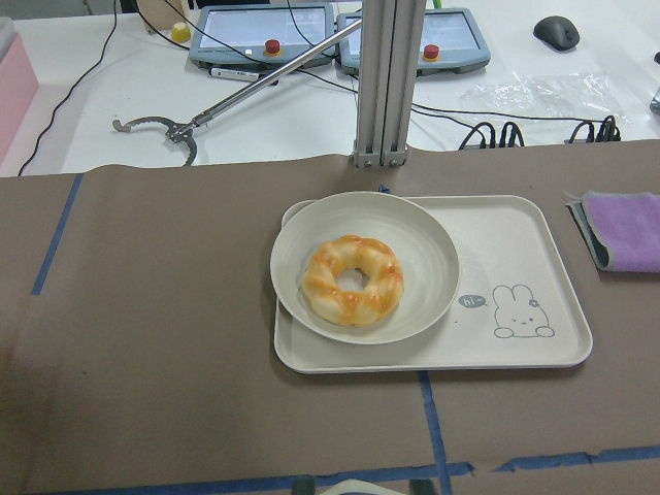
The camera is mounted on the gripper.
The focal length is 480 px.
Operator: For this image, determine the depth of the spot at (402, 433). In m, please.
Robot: 0.418 m
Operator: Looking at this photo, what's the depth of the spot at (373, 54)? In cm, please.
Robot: 51.9 cm
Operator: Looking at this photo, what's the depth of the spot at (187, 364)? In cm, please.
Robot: 46.2 cm
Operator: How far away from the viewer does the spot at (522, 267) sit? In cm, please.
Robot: 53.0 cm
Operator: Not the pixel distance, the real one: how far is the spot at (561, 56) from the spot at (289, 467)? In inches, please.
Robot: 39.3 in
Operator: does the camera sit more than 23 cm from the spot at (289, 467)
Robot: yep
